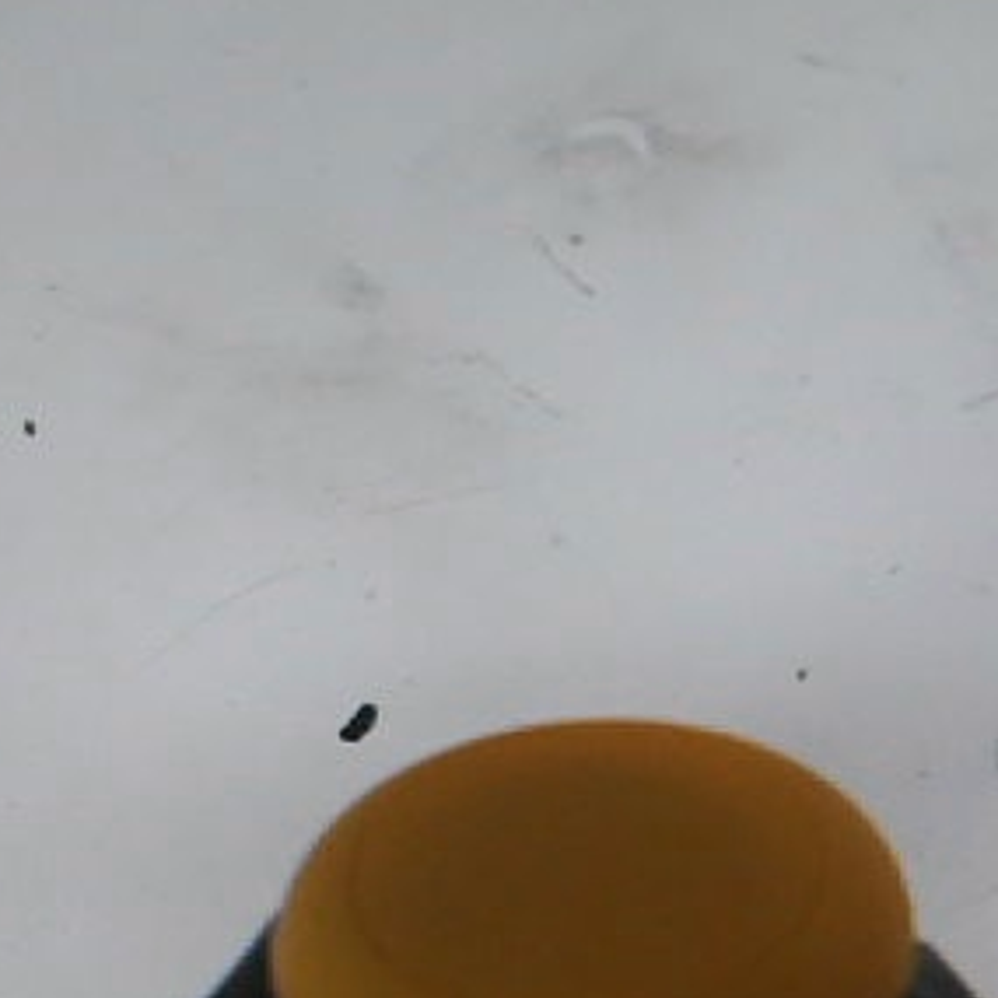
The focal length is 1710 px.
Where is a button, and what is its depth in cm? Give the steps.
Position in the image: (590, 947)
Opposite edges: (274, 948), (912, 948)
Size in pixels = 912 − 274 = 638 px
Actual size ≈ 3.7 cm
Depth = focal length × actual size / size in pixels = 1710 × 3.7 / 638 = 9.9 cm
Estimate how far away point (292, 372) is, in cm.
23.2
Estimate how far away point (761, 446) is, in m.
0.233
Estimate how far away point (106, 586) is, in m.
0.228
